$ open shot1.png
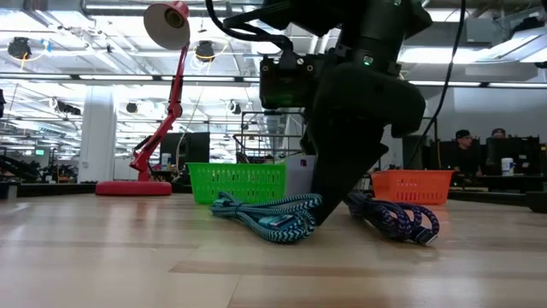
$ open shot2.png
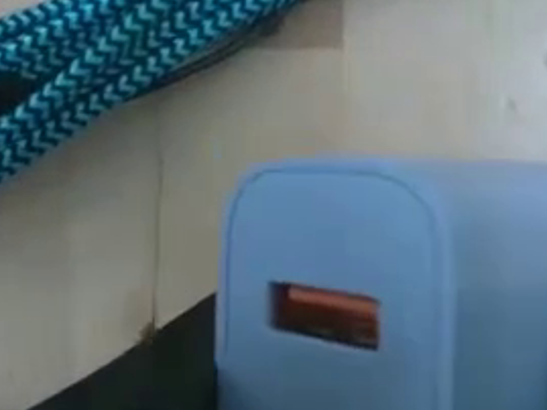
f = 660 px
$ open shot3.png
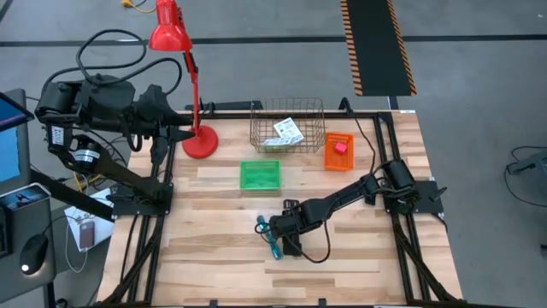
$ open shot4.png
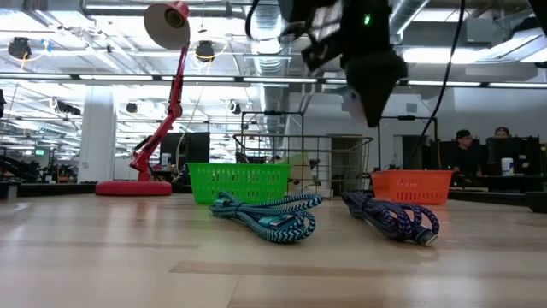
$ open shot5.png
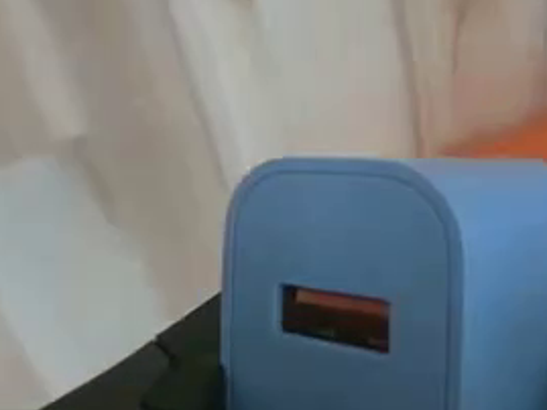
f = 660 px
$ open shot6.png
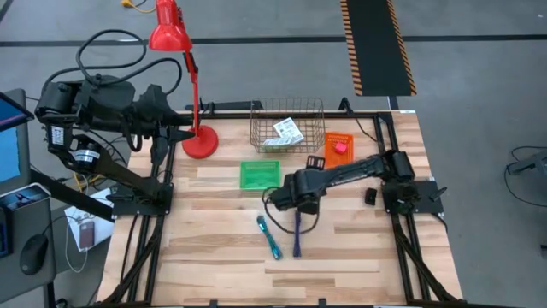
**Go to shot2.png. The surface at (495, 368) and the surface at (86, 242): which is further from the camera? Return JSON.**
{"estimate": "surface at (86, 242)"}

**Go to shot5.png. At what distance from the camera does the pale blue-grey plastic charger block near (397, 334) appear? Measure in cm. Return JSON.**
{"estimate_cm": 6.6}

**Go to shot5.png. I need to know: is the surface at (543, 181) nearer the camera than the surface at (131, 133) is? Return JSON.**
{"estimate": true}

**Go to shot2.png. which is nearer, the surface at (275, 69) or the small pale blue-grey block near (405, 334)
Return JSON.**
{"estimate": "small pale blue-grey block near (405, 334)"}

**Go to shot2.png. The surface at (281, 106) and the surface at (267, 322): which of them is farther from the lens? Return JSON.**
{"estimate": "surface at (281, 106)"}

